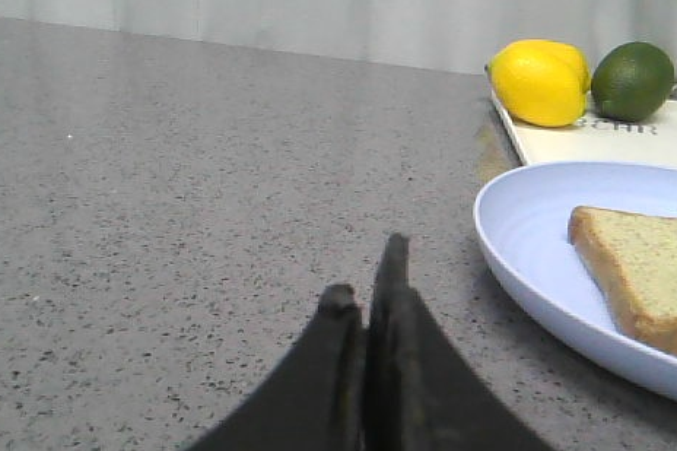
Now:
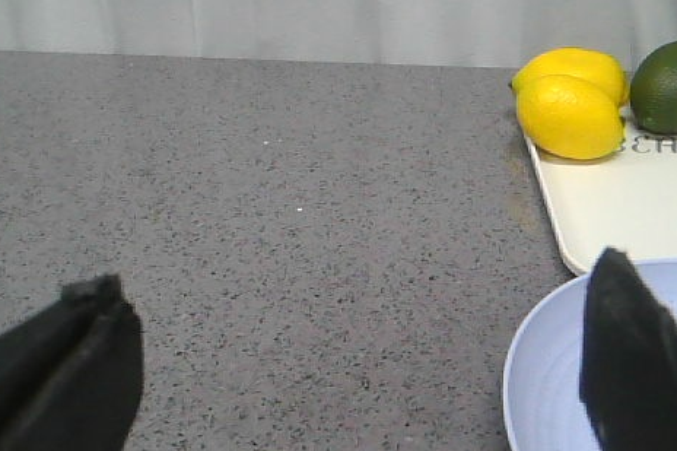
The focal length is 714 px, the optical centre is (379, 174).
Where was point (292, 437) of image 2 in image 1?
[281, 250]
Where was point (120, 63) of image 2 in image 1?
[125, 39]
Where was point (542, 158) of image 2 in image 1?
[512, 120]
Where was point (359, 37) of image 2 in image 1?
[350, 34]
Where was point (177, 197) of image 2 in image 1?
[177, 116]
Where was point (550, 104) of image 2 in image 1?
[522, 67]
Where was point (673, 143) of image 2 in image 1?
[628, 127]
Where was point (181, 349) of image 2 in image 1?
[180, 197]
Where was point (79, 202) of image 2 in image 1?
[86, 110]
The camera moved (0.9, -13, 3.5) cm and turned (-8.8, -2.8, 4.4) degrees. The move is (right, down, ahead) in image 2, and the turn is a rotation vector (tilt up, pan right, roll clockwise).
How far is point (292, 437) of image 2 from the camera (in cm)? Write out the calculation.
In image 1: (281, 250)
Lens distortion: small
With the camera's turn undone = (281, 250) rotated by (8.8, 2.8, -4.4) degrees = (319, 146)
Parallax in y = 146 - 437 = -291 px
Pixels from centre = 146 - 174 = -28 px
Depth = (focal length · move down - pixels from centre · move ahead) / parallax = (714 · (-13) - (-28) · 3.5) / (-291) = (-9282 - (-98)) / (-291) = -9184 / (-291) = 31.6 cm
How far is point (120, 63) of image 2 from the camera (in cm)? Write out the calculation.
In image 1: (125, 39)
Lens distortion: small
With the camera's turn undone = (125, 39) rotated by (8.8, 2.8, -4.4) degrees = (140, -56)
Parallax in y = -56 - 63 = -119 px
Pixels from centre = -56 - 174 = -230 px
Depth = (focal length · move down - pixels from centre · move ahead) / parallax = (714 · (-13) - (-230) · 3.5) / (-119) = (-9282 - (-805)) / (-119) = -8477 / (-119) = 71.2 cm
